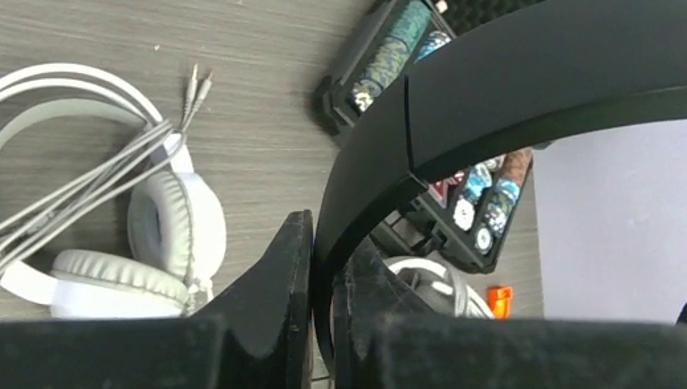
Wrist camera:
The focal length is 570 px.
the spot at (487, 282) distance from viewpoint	84.5 centimetres
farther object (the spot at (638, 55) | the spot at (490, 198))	the spot at (490, 198)
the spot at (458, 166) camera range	8.3 centimetres
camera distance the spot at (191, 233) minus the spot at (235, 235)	-14.0 centimetres
